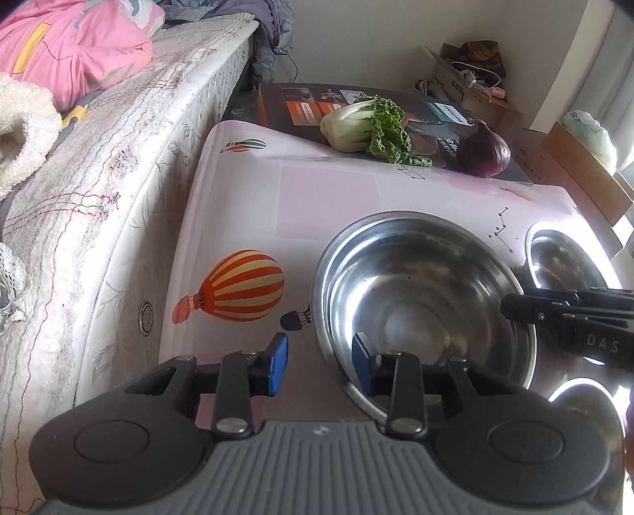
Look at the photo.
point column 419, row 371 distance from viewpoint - 8.5 cm
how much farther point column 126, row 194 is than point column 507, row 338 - 6.8 cm
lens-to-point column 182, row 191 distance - 46.1 cm
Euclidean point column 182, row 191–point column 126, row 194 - 23.3 cm
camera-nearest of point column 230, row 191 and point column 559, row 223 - Point column 230, row 191
